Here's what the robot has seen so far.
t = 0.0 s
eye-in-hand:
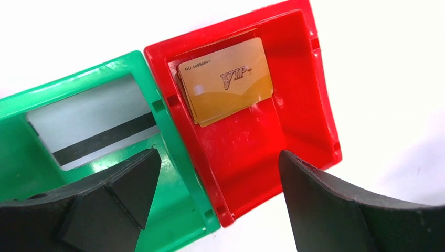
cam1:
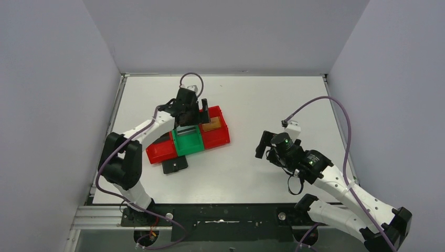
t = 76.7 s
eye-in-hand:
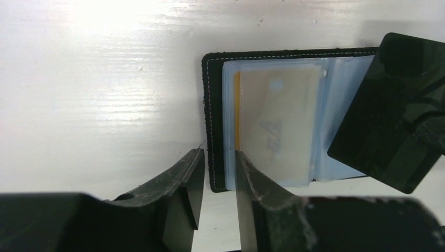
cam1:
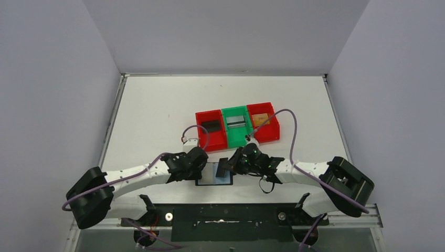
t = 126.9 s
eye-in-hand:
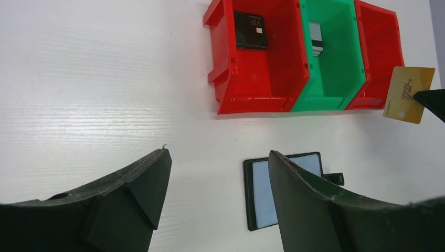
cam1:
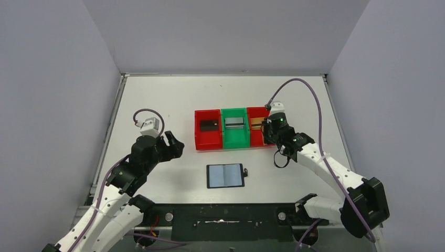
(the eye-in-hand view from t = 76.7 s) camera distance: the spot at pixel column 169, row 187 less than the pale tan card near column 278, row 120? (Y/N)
Y
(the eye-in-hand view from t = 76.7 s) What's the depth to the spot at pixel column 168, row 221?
about 7.0 centimeters
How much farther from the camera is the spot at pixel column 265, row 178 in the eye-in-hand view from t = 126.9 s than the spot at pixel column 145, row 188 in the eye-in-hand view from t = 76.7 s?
26.6 centimeters
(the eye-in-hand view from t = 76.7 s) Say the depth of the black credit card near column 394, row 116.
about 13.3 centimeters
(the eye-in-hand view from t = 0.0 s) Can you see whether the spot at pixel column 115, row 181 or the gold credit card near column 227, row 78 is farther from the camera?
the gold credit card near column 227, row 78
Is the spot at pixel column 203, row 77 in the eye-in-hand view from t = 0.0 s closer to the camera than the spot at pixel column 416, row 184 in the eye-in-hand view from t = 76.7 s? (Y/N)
N
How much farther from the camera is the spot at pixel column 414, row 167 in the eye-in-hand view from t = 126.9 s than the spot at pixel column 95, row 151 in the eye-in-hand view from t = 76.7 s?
37.3 centimeters
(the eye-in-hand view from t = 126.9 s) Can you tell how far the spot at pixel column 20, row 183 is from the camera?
about 23.3 centimeters
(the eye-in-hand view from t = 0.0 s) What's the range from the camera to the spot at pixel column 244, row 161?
about 25.9 centimeters
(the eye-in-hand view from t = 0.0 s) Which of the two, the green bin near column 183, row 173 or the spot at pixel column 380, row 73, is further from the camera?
the spot at pixel column 380, row 73
